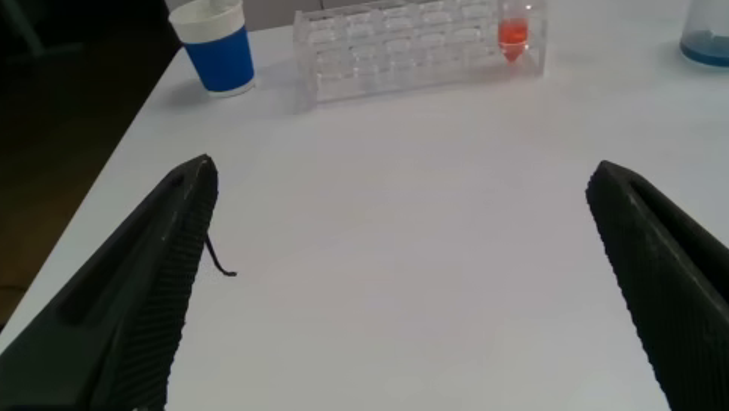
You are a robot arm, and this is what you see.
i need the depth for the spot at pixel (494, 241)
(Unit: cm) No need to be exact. I'd estimate 33 cm.
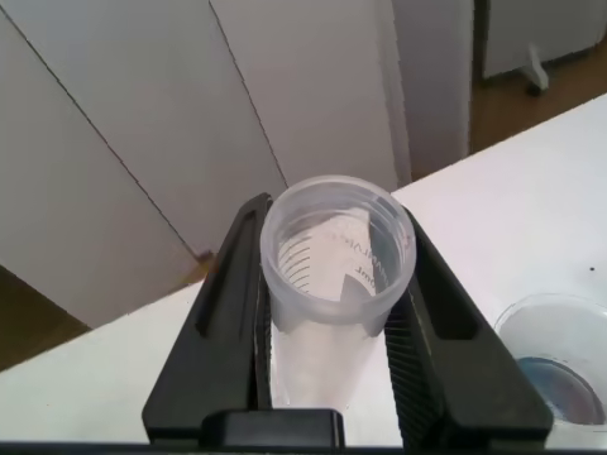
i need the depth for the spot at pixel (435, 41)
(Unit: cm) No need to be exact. I'd estimate 105 cm.
